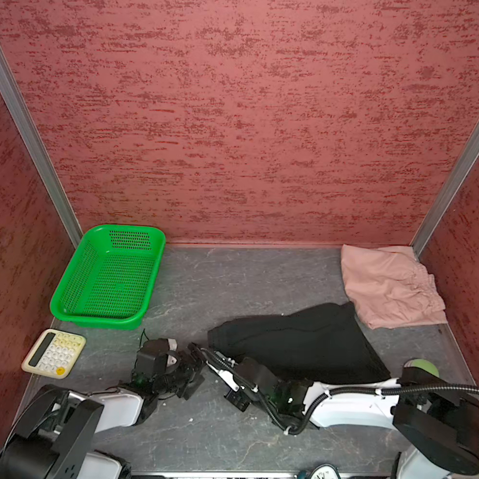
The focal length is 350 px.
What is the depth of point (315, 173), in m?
1.035
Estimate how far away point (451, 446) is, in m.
0.443
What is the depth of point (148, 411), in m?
0.696
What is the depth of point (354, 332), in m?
1.016
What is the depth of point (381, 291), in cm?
108.2
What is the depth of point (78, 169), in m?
1.036
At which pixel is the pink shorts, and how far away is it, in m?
(385, 286), 1.087 m
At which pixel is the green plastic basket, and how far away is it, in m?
(110, 278), 1.136 m
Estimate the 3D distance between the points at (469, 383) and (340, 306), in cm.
40.3
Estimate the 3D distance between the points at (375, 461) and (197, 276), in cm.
70.9
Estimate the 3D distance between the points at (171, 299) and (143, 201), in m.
0.327
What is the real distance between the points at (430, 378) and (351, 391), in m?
0.115
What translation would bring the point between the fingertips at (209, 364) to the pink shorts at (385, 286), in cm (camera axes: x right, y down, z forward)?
53.5, -19.8, 18.2
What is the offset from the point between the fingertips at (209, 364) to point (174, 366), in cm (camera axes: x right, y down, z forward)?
-7.4, -1.7, -9.7
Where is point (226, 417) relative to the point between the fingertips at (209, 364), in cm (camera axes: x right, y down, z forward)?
4.5, 12.2, -4.3
